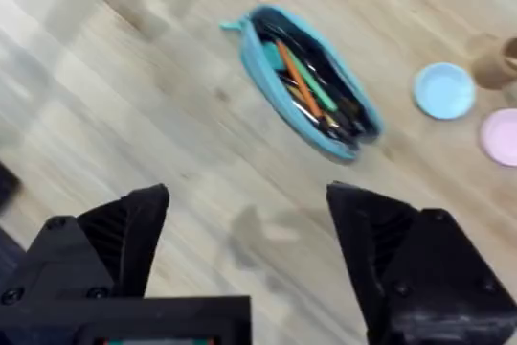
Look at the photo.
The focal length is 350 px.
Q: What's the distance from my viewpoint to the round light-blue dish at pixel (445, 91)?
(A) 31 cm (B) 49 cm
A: B
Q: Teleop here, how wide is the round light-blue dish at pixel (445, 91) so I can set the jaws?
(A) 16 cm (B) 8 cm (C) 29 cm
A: B
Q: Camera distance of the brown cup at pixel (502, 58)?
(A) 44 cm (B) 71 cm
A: A
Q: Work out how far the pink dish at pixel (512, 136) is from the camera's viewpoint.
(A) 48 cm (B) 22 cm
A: A
